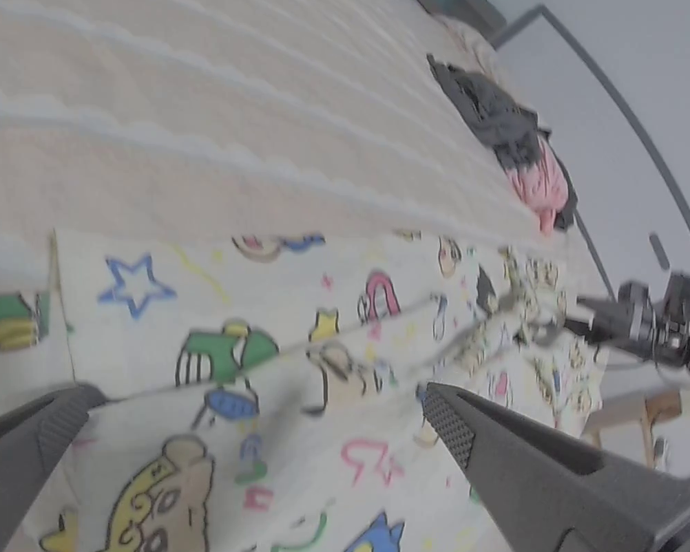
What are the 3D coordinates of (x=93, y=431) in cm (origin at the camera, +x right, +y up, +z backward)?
(-7.4, -5.2, -8.9)

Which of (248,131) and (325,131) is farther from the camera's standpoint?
(325,131)

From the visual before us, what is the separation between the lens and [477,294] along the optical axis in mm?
315

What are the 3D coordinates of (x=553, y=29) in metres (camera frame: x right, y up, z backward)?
(1.088, 1.116, -1.422)

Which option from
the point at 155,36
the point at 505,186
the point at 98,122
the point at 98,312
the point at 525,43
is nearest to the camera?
the point at 98,312

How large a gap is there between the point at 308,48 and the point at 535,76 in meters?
1.700

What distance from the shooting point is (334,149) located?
26.9 cm

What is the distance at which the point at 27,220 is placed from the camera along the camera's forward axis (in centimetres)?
9.8

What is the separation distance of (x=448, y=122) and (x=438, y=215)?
0.289 meters

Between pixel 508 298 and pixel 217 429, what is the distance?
31.9cm

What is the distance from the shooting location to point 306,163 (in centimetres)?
23.5

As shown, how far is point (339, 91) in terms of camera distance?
1.053 ft

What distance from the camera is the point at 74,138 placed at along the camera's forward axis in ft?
0.394

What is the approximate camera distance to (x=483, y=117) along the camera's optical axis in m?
0.661

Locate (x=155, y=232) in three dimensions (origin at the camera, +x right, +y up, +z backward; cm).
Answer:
(-8.1, 1.7, -13.8)

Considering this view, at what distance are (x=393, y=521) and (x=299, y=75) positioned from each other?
0.320m

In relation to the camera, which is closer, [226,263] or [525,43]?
[226,263]

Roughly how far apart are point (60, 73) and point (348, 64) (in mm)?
323

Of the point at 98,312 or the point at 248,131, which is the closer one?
the point at 98,312

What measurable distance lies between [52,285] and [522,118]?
791mm

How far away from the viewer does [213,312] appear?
134 mm

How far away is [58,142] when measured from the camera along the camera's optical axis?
0.373 ft

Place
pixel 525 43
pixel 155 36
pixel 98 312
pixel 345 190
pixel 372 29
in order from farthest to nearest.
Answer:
pixel 525 43
pixel 372 29
pixel 345 190
pixel 155 36
pixel 98 312
